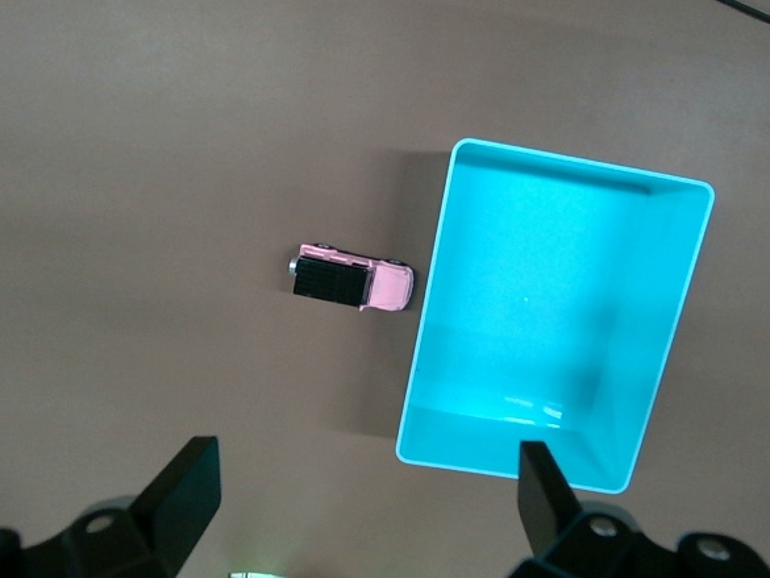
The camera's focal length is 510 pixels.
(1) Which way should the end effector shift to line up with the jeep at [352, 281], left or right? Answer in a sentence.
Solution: I'm going with left.
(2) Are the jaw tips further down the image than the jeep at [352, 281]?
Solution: Yes.
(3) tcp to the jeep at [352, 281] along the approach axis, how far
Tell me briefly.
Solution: 0.349 metres or so.
